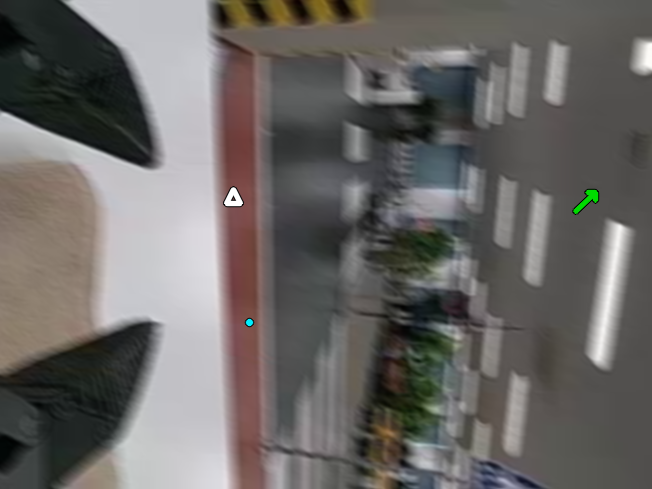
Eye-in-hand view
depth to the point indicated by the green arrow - 423 cm
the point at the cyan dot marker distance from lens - 316 cm
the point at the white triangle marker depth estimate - 275 cm
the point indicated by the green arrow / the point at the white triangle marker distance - 349 cm
